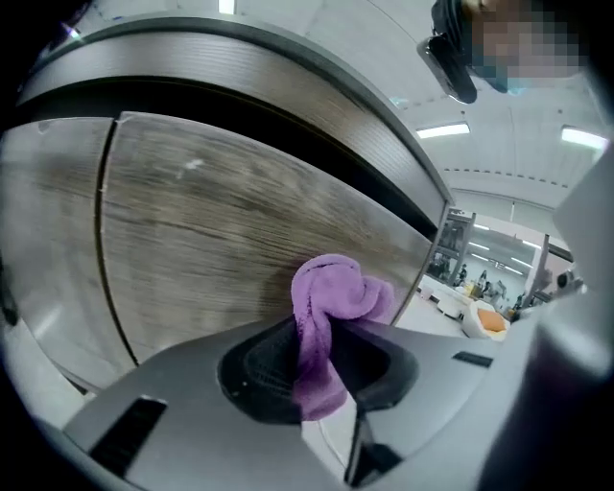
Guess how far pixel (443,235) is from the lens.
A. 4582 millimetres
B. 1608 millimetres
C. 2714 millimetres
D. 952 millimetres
C.
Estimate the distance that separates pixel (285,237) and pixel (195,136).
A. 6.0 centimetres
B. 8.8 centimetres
B.
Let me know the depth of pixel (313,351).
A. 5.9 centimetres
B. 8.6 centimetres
B.
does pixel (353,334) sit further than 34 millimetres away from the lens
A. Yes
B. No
A.
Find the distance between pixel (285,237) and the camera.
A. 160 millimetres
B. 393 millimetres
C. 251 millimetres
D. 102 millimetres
D.
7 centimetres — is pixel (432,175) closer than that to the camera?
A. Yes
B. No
B.
